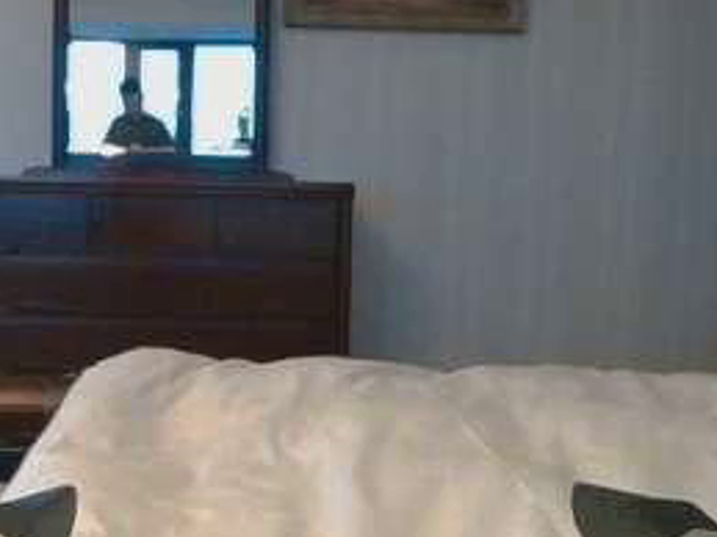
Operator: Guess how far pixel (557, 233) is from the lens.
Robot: ~3.77 meters
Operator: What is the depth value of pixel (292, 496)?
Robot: ~0.99 meters
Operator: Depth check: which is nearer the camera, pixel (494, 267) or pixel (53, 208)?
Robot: Pixel (53, 208)
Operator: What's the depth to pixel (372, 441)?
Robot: ~1.16 meters
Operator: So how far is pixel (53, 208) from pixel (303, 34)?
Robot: ~1.05 meters
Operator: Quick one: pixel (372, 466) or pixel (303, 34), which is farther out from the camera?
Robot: Pixel (303, 34)
